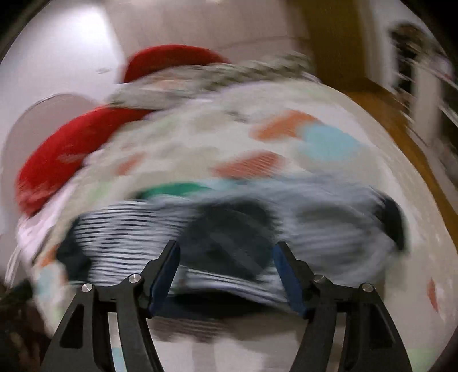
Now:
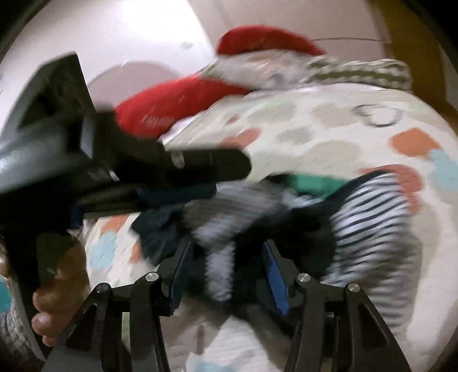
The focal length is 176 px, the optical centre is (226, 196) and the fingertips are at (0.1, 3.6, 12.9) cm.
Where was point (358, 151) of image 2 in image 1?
[217, 152]
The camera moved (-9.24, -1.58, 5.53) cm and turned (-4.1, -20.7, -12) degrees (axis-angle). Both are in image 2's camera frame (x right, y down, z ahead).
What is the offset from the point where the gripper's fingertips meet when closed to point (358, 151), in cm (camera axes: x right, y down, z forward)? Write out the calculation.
Same point in image 1: (217, 152)
Lens distortion: too large to triangulate
Depth by eye ≈ 19.6 cm
Right of the camera ≈ 19.1 cm
Down from the camera ≈ -6.6 cm
Offset = (right, down, depth) - fingertips = (19.1, -6.6, 19.6) - (0.1, 3.6, 12.9) = (19.0, -10.2, 6.7) cm
If I closed now, would that point be between the fingertips? no
